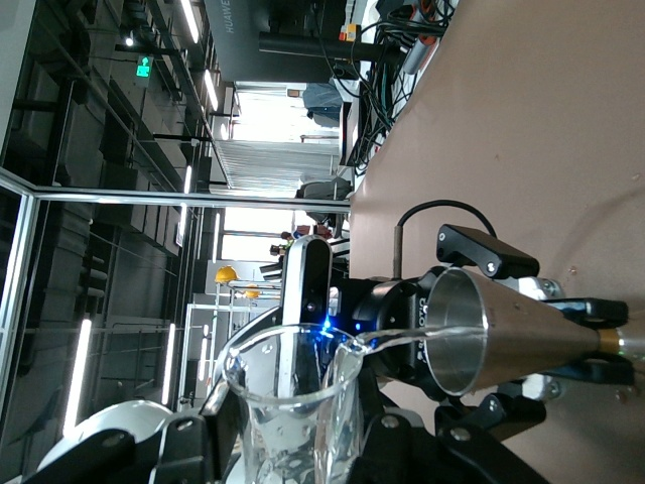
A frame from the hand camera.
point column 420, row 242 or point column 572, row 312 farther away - point column 420, row 242
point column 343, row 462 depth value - 14 centimeters
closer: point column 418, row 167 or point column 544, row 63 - point column 544, row 63
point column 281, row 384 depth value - 16 centimeters
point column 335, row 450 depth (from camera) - 13 centimeters
